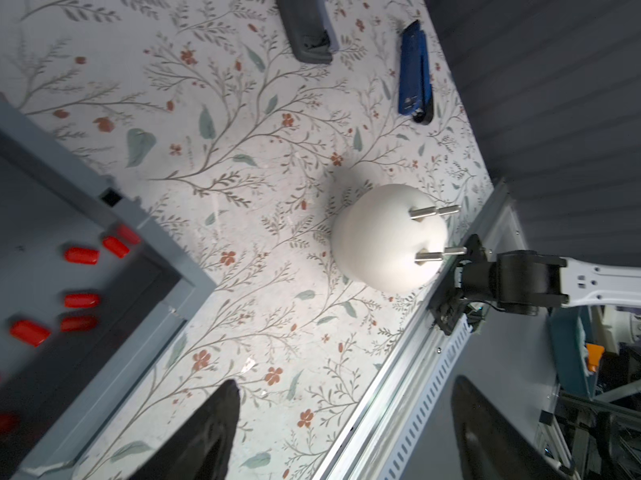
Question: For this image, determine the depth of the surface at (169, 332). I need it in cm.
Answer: 19.6 cm

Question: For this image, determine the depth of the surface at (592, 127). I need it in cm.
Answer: 46.7 cm

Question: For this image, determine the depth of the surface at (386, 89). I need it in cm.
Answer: 41.8 cm

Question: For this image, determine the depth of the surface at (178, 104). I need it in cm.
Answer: 26.0 cm

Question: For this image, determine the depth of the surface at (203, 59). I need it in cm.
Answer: 27.5 cm

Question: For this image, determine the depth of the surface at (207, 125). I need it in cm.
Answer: 27.2 cm

